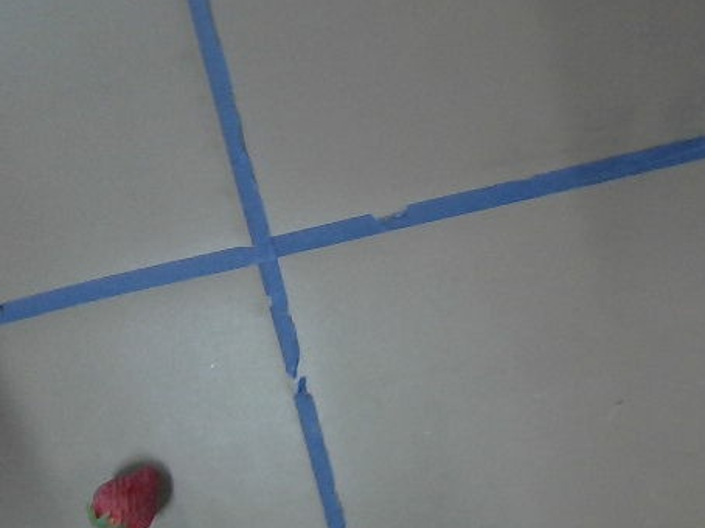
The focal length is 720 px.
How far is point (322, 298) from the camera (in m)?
0.343
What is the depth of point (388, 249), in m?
0.335
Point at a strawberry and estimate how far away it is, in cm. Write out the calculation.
Position in the image: (123, 505)
Endpoints: (101, 484), (154, 513)
Span in the image = sqrt((154 - 101)^2 + (513 - 484)^2) = 60 px
Real span: about 2.9 cm
Distance from the camera = focal length * real span / span in the image = 720 * 2.9 / 60 = 34.8 cm
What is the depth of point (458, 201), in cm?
32.7
